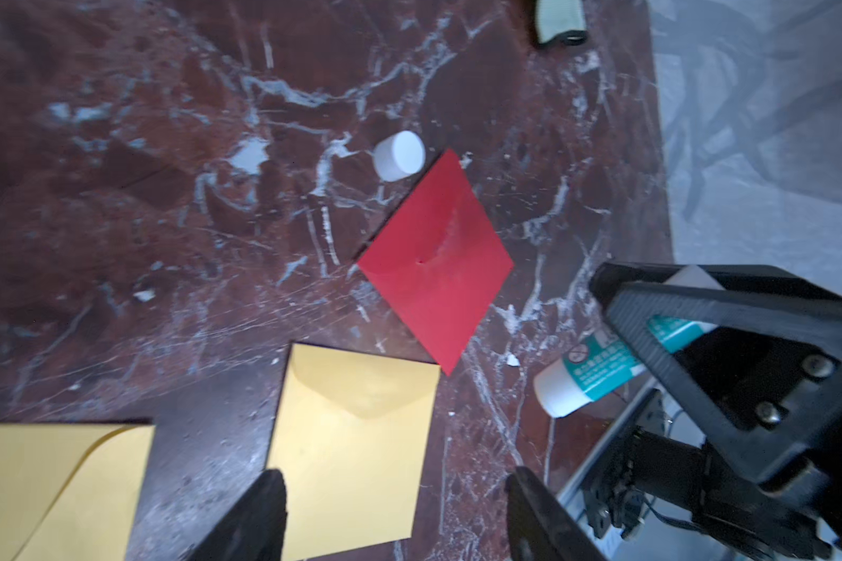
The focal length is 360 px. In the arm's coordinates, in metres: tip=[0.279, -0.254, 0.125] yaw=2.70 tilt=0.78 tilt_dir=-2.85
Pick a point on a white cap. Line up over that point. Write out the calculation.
White cap: at (400, 154)
Where the gripper would land: (266, 392)
Offset right in the picture ≈ 0.068 m
Offset up in the picture ≈ 0.124 m
Picture right, in the arm's axes = (cos(yaw), sin(yaw)) = (cos(2.70), sin(2.70)) = (-0.904, 0.427)
Picture up, in the arm's axes = (-sin(yaw), cos(yaw)) = (-0.427, -0.904)
Move = offset right · picture right + offset up · picture up = 0.068 · (-0.904, 0.427) + 0.124 · (-0.427, -0.904) = (-0.114, -0.083) m
Goal = tip + move = (0.279, -0.254) + (-0.114, -0.083) = (0.165, -0.337) m
Length of the move = √((-0.114)² + (-0.083)²) = 0.141 m
Lined up before the move (within 0.02 m)? 0.141 ≥ 0.02, so no
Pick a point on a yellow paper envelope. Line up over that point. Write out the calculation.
Yellow paper envelope: at (357, 401)
Where the gripper would land: (266, 392)
Offset right in the picture ≈ 0.053 m
Offset up in the picture ≈ -0.012 m
Picture right, in the arm's axes = (cos(yaw), sin(yaw)) = (cos(2.70), sin(2.70)) = (-0.904, 0.427)
Picture up, in the arm's axes = (-sin(yaw), cos(yaw)) = (-0.427, -0.904)
Move = offset right · picture right + offset up · picture up = 0.053 · (-0.904, 0.427) + (-0.012) · (-0.427, -0.904) = (-0.043, 0.033) m
Goal = tip + move = (0.279, -0.254) + (-0.043, 0.033) = (0.236, -0.221) m
Length of the move = √((-0.043)² + 0.033²) = 0.054 m
Lined up before the move (within 0.02 m)? 0.054 ≥ 0.02, so no
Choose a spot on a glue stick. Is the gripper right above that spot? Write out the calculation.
Glue stick: at (598, 364)
Where the gripper would land: (266, 392)
Offset right in the picture ≈ 0.106 m
Offset up in the picture ≈ 0.019 m
Picture right, in the arm's axes = (cos(yaw), sin(yaw)) = (cos(2.70), sin(2.70)) = (-0.904, 0.427)
Picture up, in the arm's axes = (-sin(yaw), cos(yaw)) = (-0.427, -0.904)
Move = offset right · picture right + offset up · picture up = 0.106 · (-0.904, 0.427) + 0.019 · (-0.427, -0.904) = (-0.104, 0.028) m
Goal = tip + move = (0.279, -0.254) + (-0.104, 0.028) = (0.175, -0.226) m
Length of the move = √((-0.104)² + 0.028²) = 0.108 m
Lined up (within 0.02 m)? 0.108 ≥ 0.02, so no
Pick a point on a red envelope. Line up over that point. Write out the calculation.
Red envelope: at (435, 262)
Where the gripper would land: (266, 392)
Offset right in the picture ≈ 0.113 m
Offset up in the picture ≈ 0.068 m
Picture right, in the arm's axes = (cos(yaw), sin(yaw)) = (cos(2.70), sin(2.70)) = (-0.904, 0.427)
Picture up, in the arm's axes = (-sin(yaw), cos(yaw)) = (-0.427, -0.904)
Move = offset right · picture right + offset up · picture up = 0.113 · (-0.904, 0.427) + 0.068 · (-0.427, -0.904) = (-0.131, -0.013) m
Goal = tip + move = (0.279, -0.254) + (-0.131, -0.013) = (0.148, -0.267) m
Length of the move = √((-0.131)² + (-0.013)²) = 0.132 m
Lined up before the move (within 0.02 m)? 0.132 ≥ 0.02, so no
